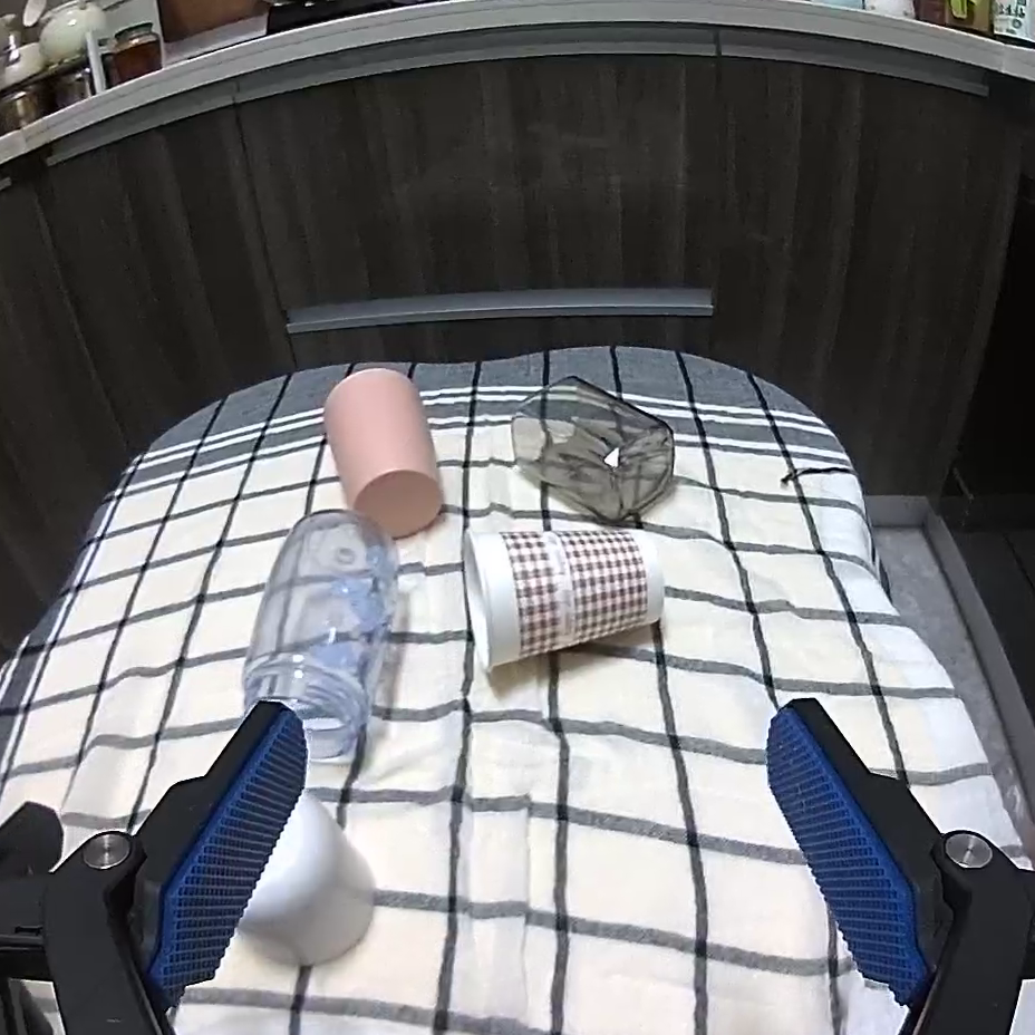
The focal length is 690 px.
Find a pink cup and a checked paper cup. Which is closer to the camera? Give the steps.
Pink cup: pixel (379, 441), depth ≈ 42.4 cm
Checked paper cup: pixel (540, 592), depth ≈ 32.2 cm
Depths: 32.2 < 42.4
Closer to the camera: checked paper cup
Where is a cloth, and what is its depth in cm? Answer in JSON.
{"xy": [602, 989], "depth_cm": 22.5}
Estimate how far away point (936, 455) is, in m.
0.956
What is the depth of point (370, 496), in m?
0.413
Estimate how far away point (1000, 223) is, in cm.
68.3
